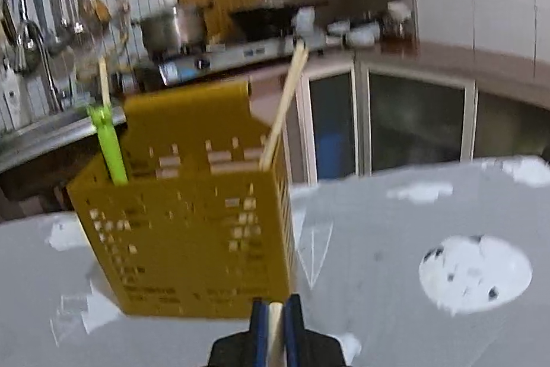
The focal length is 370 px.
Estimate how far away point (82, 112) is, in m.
1.110
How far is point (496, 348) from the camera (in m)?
0.216
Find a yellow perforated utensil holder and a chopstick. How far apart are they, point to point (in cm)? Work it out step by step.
Yellow perforated utensil holder: at (194, 237), depth ≈ 24.3 cm
Chopstick: at (300, 54), depth ≈ 25.6 cm
Gap across the image ≈ 15.3 cm
Depth gap = 25.6 − 24.3 = 1.3 cm
Distance = √(gap across the image² + depth gap²) = √(15.3² + 1.3²) = 15.4 cm
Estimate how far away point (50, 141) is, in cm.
86.9
